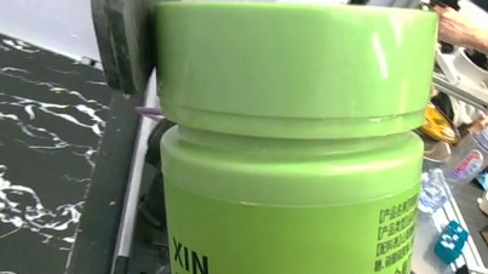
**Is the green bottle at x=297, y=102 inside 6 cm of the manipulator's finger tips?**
no

